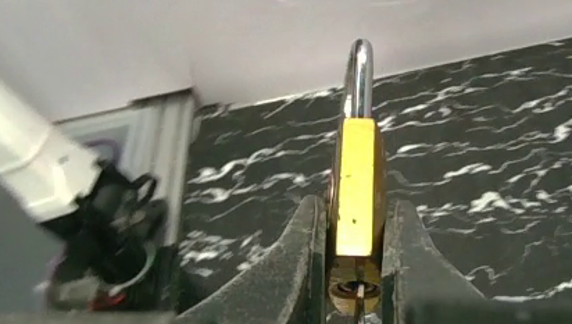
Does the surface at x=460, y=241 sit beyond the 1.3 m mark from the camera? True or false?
false

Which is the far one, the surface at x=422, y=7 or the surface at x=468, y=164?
the surface at x=422, y=7

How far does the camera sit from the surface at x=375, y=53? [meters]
0.88 m

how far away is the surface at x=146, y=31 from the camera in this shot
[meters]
0.85 m

